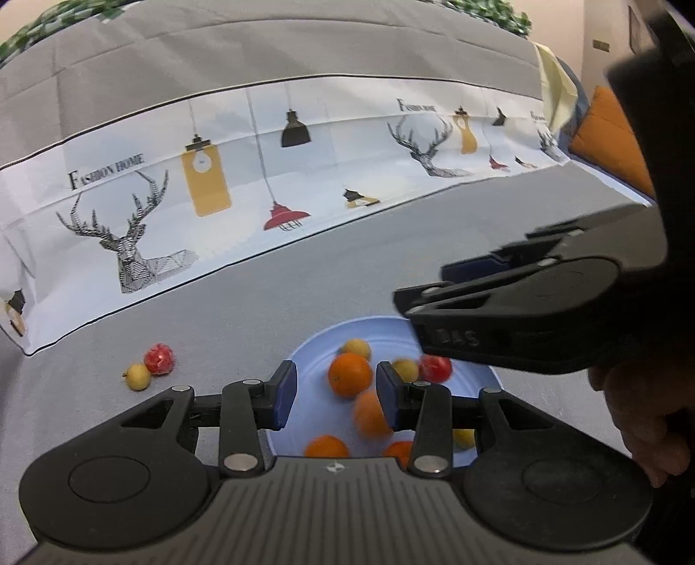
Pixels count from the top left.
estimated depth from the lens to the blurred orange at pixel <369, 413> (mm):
240
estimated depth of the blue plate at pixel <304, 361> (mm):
288
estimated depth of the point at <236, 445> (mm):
66
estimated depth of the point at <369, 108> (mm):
558
